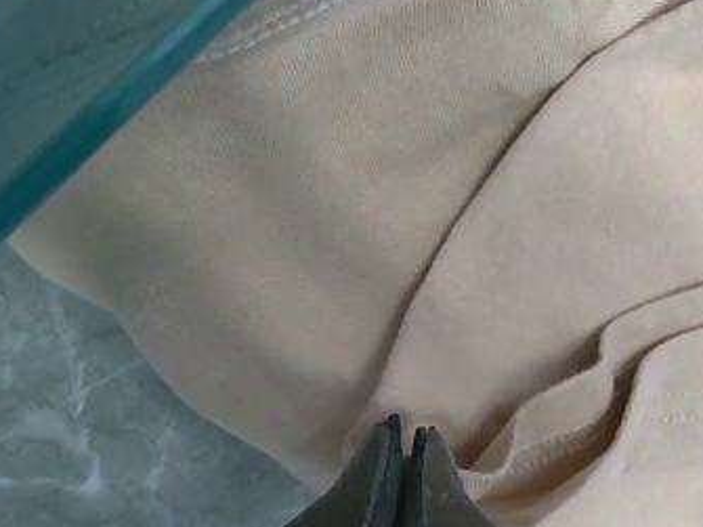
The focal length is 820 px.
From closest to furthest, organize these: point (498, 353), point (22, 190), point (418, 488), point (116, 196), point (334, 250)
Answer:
point (22, 190), point (418, 488), point (116, 196), point (334, 250), point (498, 353)

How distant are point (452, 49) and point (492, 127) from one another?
0.019 m

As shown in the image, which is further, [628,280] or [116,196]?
[628,280]

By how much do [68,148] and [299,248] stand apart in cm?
9.2

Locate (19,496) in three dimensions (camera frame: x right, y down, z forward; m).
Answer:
(-0.065, 0.046, 0.165)

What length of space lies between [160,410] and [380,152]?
0.068 metres

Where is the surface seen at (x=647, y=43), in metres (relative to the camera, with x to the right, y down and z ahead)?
(0.060, -0.044, 0.164)

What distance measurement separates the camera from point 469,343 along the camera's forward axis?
181mm

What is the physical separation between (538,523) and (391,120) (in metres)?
0.117

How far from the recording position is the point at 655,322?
193 mm

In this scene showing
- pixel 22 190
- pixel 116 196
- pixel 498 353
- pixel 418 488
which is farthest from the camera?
pixel 498 353

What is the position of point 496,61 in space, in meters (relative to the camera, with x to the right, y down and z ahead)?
(0.027, -0.037, 0.155)

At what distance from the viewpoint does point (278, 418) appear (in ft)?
0.559

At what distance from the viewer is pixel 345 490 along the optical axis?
0.108 m

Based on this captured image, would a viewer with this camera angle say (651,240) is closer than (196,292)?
No

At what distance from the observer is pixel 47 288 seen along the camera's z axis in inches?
6.07

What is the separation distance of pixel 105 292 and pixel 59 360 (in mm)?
20

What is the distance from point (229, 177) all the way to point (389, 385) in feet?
0.192

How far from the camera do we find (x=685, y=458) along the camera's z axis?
0.207 meters

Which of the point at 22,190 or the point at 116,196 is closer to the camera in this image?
the point at 22,190

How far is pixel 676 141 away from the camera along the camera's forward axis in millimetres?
177

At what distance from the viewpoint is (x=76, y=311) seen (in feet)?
0.516

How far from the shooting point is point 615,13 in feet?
0.521
